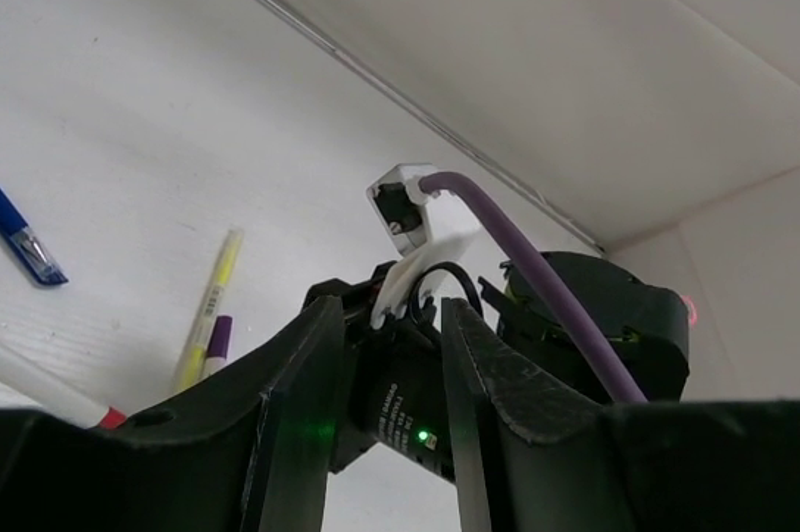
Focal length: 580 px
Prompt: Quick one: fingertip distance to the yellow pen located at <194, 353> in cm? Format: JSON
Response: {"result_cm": 25.2}

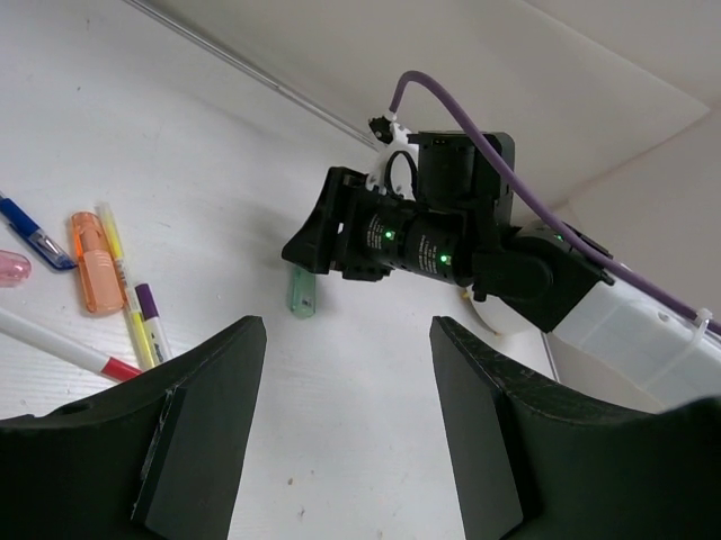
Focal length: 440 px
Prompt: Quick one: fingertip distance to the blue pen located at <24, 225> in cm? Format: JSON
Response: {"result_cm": 29.3}

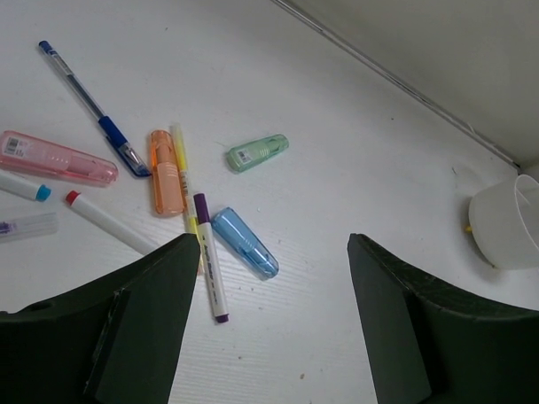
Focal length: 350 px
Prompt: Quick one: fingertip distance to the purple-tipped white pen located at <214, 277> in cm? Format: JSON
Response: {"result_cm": 18.6}

